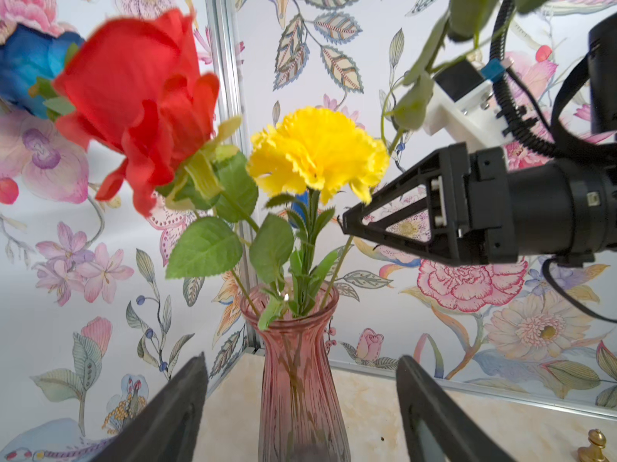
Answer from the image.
1. i need the depth for pixel (302, 152)
I'd estimate 12.9 centimeters.
2. Looking at this photo, what's the depth of pixel (29, 166)?
Around 24.1 centimeters.
3. Is pixel (167, 294) in excess of 20 centimeters from the lens? Write 1 for yes and 0 for no.
1
4. What's the camera-distance offset of pixel (410, 328) beyond pixel (325, 153)?
Around 36.9 centimeters deeper.
5. what is distance between pixel (232, 390) and pixel (29, 166)
39.6 centimeters
6. How far does pixel (259, 71) lie from the point of view of this shot?
49.4 centimeters.
7. how far apart pixel (259, 71) and pixel (325, 153)
It comes to 45.6 centimeters.
8. Estimate the true distance between pixel (302, 152) and pixel (410, 328).
I'd say 46.7 centimeters.
